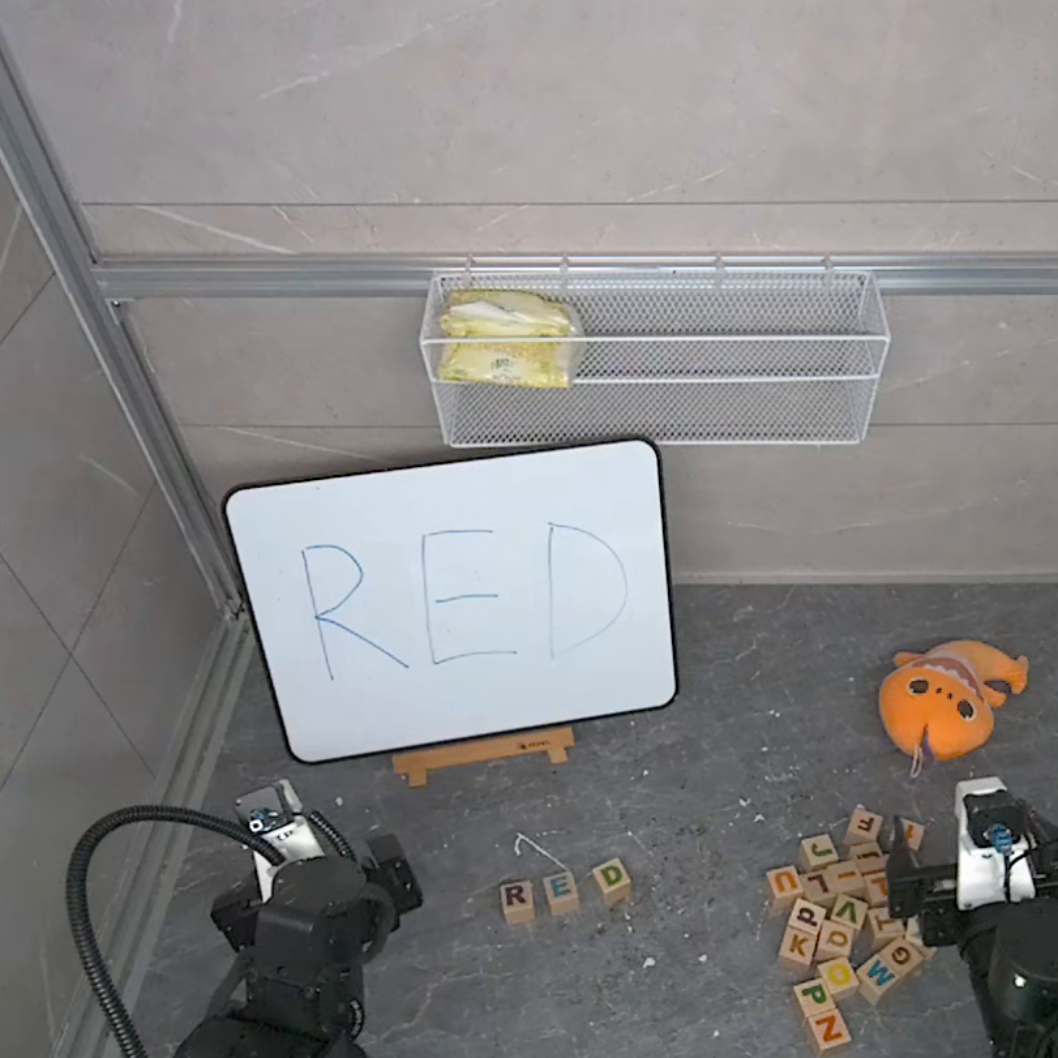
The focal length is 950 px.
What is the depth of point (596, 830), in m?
1.009
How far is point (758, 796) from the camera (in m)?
1.033
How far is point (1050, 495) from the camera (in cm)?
117.5
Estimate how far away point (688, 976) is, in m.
0.903
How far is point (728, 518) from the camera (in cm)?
119.1
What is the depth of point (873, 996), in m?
0.877
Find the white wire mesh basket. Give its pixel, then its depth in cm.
(795, 372), 90.1 cm
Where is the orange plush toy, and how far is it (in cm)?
(941, 703), 100.9 cm
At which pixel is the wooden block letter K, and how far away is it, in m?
(797, 951), 0.890 m
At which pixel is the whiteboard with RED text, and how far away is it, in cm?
(395, 608), 94.6 cm
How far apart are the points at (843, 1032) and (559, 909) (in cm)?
28.8
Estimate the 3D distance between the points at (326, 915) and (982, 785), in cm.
44.4
